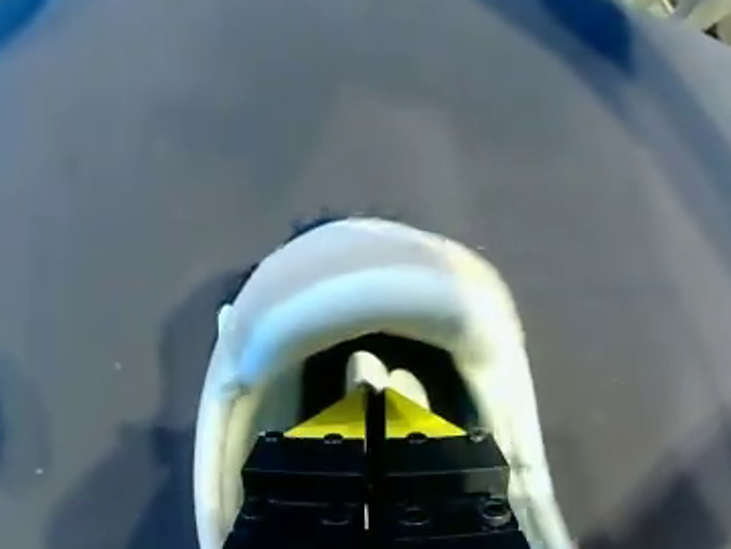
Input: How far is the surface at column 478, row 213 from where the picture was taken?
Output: The camera is 19.6 cm from the surface at column 478, row 213.
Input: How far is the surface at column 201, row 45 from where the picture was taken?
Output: The camera is 19.5 cm from the surface at column 201, row 45.
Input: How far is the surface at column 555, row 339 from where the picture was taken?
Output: The camera is 19.0 cm from the surface at column 555, row 339.
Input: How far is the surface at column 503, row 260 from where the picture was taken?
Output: The camera is 19.4 cm from the surface at column 503, row 260.
